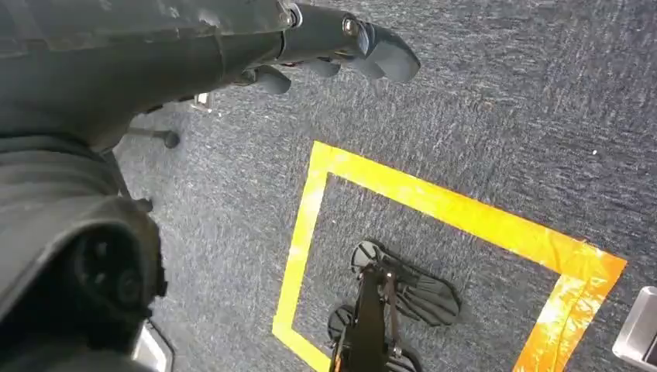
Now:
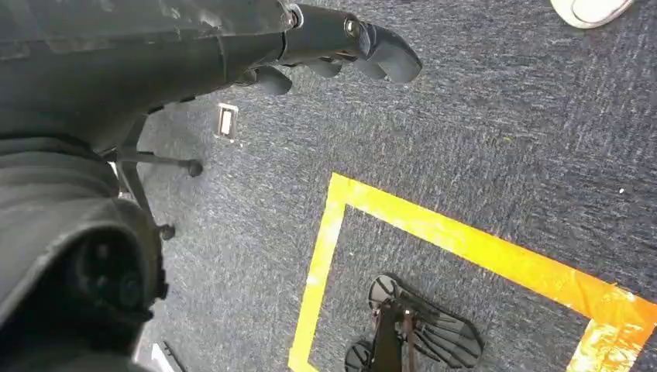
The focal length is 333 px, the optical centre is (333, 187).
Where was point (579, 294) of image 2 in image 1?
[551, 251]
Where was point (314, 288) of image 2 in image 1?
[297, 257]
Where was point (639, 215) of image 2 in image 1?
[609, 175]
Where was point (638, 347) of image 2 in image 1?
[601, 298]
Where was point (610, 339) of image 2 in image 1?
[577, 292]
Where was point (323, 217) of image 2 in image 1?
[305, 186]
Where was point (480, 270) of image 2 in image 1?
[460, 233]
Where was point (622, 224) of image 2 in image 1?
[593, 184]
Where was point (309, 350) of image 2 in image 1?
[293, 317]
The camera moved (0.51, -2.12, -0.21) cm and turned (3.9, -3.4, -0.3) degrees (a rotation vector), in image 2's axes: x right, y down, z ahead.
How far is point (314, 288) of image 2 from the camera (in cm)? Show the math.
Match in image 1: (297, 257)
Lens distortion: small
Without the rotation = (297, 257) rotated by (-3.9, 3.4, 0.3) degrees = (316, 281)
Shift in y = 281 - 288 = -7 px, too small to triangulate
Estimated depth ≈ 85.1 cm
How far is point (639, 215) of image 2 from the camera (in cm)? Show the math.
Match in image 1: (609, 175)
Lens distortion: small
Without the rotation = (609, 175) rotated by (-3.9, 3.4, 0.3) degrees = (644, 199)
Shift in y = 199 - 215 = -16 px
Pixels from centre = 199 - 187 = 12 px
Depth = (focal length × move down - pixels from centre × move ahead) / shift = (333 × (-2.12) - 12 × (-0.21)) / (-16) = (-705.96 - (-2.52)) / (-16) = -703.44 / (-16) = 44.0 cm
